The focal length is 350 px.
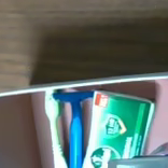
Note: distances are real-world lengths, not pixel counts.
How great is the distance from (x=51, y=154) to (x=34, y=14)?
14.0 centimetres

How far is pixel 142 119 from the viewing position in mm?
309

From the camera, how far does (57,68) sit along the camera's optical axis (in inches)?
14.13

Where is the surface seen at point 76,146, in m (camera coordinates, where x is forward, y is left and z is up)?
(0.338, 0.006, -0.061)

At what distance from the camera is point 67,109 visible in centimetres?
35.6

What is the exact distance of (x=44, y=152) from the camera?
1.209 ft

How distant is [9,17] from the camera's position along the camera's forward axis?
368mm

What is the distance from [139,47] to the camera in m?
0.33

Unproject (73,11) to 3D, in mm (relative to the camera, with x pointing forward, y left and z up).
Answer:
(350, 8, 69)

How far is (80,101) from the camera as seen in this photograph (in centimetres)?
33.2

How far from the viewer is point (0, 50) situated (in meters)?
0.37

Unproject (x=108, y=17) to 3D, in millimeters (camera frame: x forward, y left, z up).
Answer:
(341, -25, 62)

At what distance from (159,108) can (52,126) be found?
0.10m

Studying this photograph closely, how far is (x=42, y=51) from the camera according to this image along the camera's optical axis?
36.2cm
